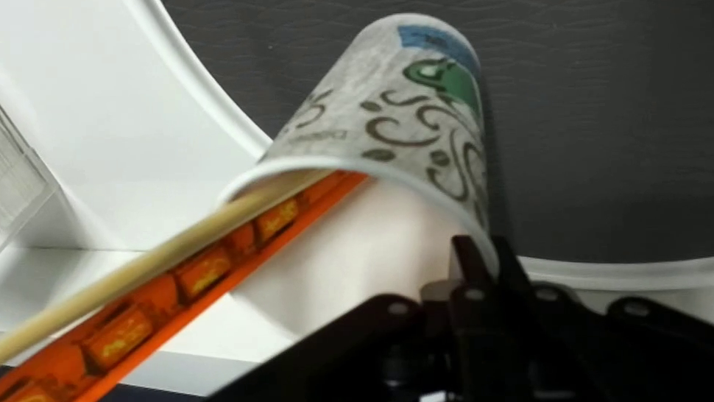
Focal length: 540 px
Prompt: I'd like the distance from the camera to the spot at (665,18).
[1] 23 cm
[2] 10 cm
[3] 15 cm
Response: 1

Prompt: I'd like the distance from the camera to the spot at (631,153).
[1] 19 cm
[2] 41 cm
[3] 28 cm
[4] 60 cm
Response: 3

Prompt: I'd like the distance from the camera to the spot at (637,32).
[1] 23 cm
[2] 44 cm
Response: 1

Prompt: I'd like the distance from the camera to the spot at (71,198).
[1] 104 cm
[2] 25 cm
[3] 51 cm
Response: 3

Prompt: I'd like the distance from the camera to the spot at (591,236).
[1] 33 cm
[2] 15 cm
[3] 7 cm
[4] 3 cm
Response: 1

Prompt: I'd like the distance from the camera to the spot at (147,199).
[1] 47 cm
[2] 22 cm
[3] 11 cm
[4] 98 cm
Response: 1

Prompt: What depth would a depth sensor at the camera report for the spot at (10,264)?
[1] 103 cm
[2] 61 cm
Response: 2

